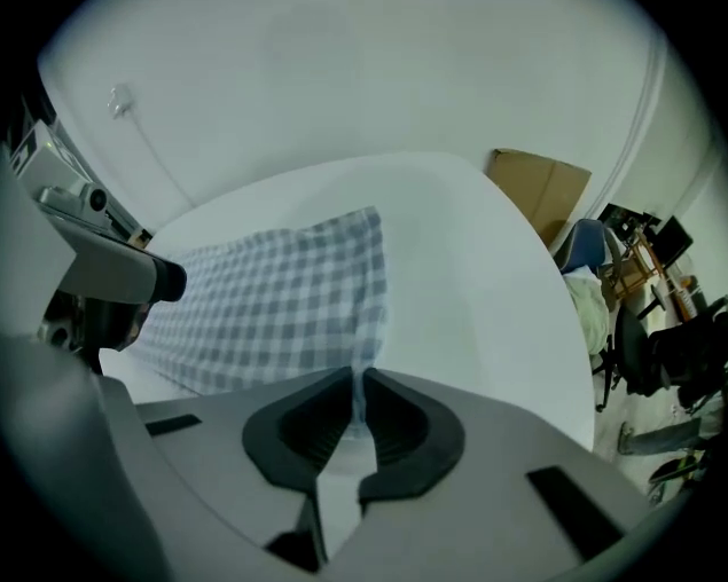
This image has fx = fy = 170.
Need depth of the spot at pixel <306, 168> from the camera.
Approximately 33.1 centimeters.
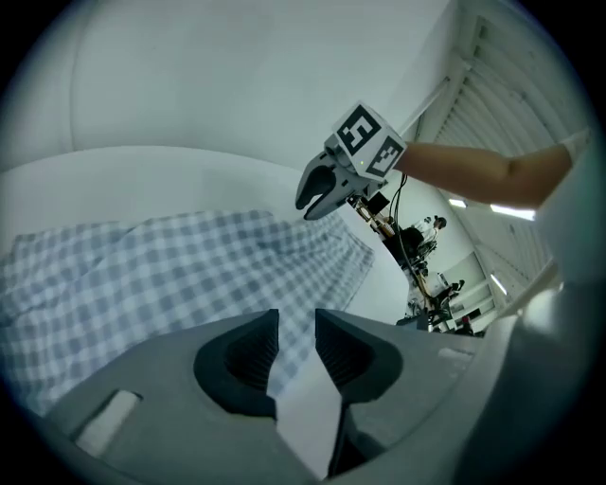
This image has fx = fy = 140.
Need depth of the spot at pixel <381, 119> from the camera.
Approximately 11.3 centimeters.
